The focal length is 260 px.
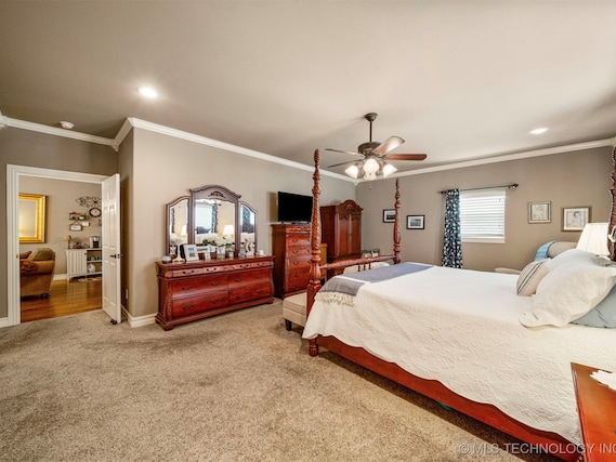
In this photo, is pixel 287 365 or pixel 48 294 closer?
pixel 287 365

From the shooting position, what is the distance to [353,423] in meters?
1.72

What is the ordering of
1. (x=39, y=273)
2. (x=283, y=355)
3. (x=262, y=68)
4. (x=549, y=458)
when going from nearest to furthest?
(x=549, y=458) < (x=262, y=68) < (x=283, y=355) < (x=39, y=273)

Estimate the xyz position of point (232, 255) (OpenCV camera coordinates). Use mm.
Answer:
(-1220, 402, 4237)

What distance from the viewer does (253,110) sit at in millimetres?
2984

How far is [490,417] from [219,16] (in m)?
2.98

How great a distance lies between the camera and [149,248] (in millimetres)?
3505

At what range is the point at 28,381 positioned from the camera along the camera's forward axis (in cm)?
217

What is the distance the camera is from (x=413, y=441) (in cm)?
157

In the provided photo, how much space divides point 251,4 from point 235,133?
223cm

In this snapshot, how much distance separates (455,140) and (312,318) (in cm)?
335

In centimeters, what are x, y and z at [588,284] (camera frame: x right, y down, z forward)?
(149, 28, 137)

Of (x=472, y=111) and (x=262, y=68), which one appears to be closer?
(x=262, y=68)

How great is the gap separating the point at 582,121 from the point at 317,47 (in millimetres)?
3439

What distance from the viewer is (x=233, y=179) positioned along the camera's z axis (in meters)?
4.35

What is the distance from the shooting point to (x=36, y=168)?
11.3 ft

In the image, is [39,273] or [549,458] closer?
[549,458]

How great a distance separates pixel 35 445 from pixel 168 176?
9.49 ft

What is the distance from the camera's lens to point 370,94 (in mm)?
2579

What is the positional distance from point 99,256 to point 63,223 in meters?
1.15

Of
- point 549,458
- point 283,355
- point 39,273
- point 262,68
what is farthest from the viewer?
point 39,273

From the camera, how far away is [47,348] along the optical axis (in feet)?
8.95

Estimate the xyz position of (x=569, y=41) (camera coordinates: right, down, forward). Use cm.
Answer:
(183, -132, 181)
